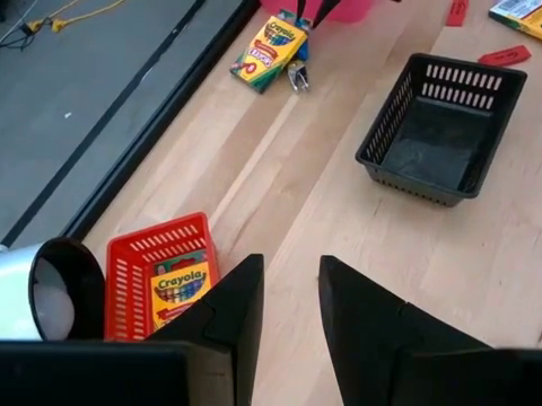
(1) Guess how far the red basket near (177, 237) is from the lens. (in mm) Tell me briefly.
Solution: The depth of the red basket near (177, 237) is 393 mm.
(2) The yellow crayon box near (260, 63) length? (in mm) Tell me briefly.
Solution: Taking its longest dimension, the yellow crayon box near (260, 63) measures about 101 mm.
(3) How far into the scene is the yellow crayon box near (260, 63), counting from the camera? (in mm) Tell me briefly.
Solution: The estimated depth of the yellow crayon box near (260, 63) from the camera is 517 mm.
